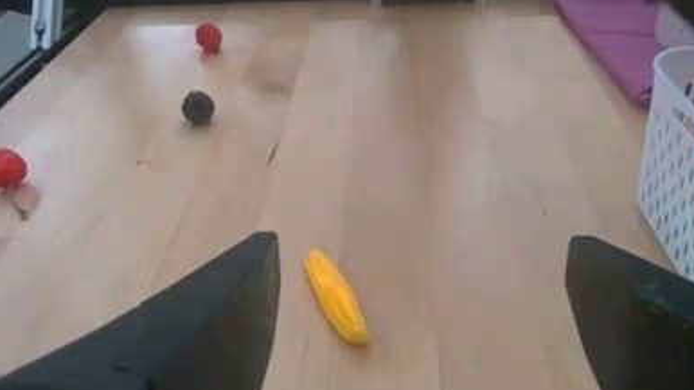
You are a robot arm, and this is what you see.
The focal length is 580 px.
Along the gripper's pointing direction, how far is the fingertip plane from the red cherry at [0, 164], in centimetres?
It's 24.8 centimetres.

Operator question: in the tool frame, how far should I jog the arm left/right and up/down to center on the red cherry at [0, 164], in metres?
Go 0.241 metres to the left and 0.066 metres down.

